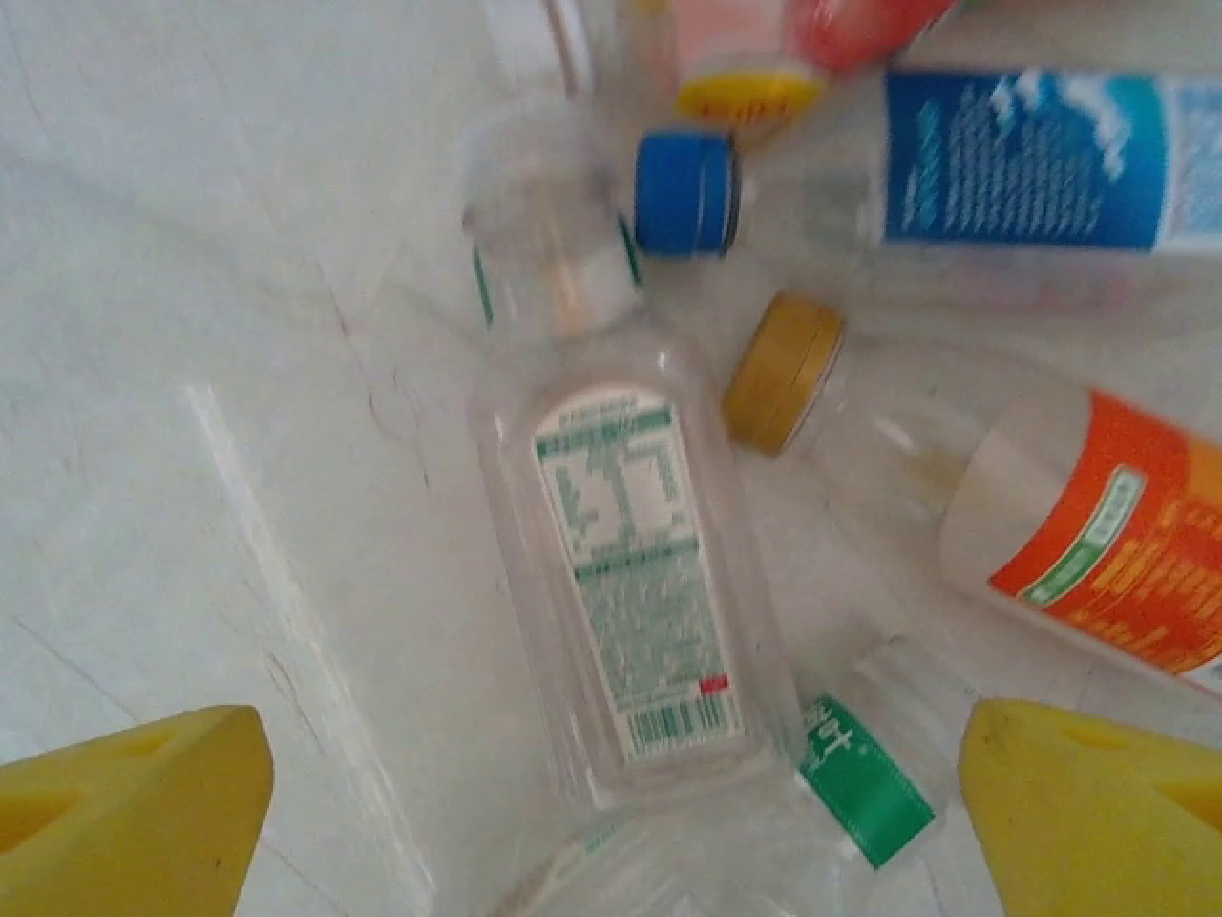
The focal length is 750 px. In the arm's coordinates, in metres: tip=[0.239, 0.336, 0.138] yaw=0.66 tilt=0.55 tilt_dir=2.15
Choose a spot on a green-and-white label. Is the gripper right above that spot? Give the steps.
Green-and-white label: pixel (621, 595)
Where the gripper would land: (598, 657)
Offset right in the image ≈ 0.005 m
Offset up in the image ≈ 0.014 m
Image right, in the arm's axes = (cos(yaw), sin(yaw)) = (cos(0.66), sin(0.66)) = (0.790, 0.613)
Image up, in the arm's axes = (-sin(yaw), cos(yaw)) = (-0.613, 0.790)
Move = offset right · image right + offset up · image up = 0.005 · (0.790, 0.613) + 0.014 · (-0.613, 0.790) = (-0.005, 0.014) m
Target = tip + move = (0.239, 0.336) + (-0.005, 0.014) = (0.234, 0.350) m
Length of the move = √((-0.005)² + 0.014²) = 0.015 m
Lined up (within 0.02 m)? 0.015 < 0.02, so yes
